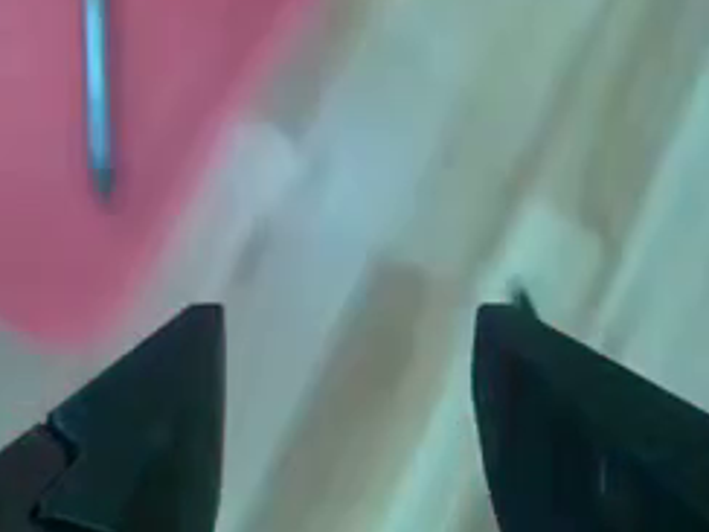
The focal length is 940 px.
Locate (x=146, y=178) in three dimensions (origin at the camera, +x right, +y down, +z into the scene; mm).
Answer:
(-74, -31, 328)

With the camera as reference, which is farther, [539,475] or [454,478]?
[454,478]

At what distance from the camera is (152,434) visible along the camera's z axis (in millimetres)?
72

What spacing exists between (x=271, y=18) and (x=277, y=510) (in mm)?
177

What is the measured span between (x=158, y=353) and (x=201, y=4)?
0.273 metres

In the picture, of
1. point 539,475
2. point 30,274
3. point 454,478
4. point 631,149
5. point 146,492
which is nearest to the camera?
point 146,492

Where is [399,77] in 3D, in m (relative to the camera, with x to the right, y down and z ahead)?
(0.016, -0.072, 0.358)

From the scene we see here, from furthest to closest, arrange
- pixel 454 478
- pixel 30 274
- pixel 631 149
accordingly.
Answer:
pixel 631 149 → pixel 454 478 → pixel 30 274

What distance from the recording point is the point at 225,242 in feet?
1.095

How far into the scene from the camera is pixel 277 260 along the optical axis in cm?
33.8

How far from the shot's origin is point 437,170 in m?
0.359

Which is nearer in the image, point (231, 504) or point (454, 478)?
point (231, 504)

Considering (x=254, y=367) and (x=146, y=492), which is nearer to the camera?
(x=146, y=492)

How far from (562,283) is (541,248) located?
0.015m

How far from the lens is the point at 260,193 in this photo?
1.112 ft

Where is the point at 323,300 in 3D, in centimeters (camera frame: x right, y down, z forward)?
(-1.2, 1.2, 34.2)

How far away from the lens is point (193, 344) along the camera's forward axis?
92 millimetres

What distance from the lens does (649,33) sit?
390 mm

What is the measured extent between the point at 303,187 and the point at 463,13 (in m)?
0.097

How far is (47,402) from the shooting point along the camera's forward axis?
1.022 feet

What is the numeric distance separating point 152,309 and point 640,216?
0.194 m

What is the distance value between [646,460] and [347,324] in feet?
0.892

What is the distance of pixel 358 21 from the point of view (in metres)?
0.356
